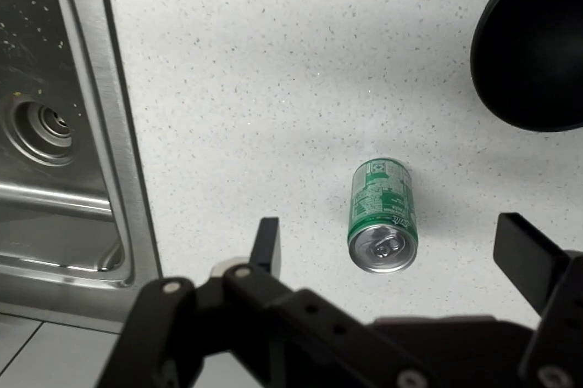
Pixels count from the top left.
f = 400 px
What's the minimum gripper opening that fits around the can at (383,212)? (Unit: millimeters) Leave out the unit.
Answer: 54
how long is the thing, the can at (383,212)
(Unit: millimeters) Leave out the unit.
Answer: 108
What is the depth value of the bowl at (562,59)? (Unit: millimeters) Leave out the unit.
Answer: 305
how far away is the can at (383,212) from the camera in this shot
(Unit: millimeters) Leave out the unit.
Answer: 318
